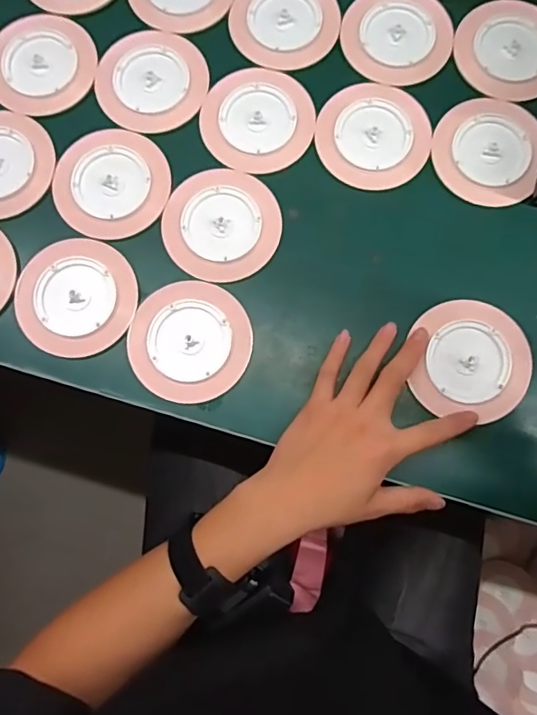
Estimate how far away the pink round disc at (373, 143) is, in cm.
46.8
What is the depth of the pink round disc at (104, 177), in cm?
46.3
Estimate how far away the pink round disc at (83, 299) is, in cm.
44.5
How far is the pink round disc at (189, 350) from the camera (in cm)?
43.8
